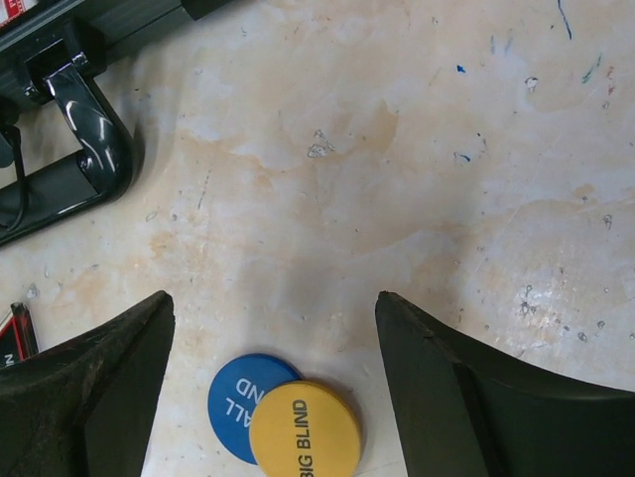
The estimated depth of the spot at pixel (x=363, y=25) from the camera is 179 mm.
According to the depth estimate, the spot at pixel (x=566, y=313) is 162 mm from the camera.
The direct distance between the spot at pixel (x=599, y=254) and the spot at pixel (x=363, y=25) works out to 126 mm.
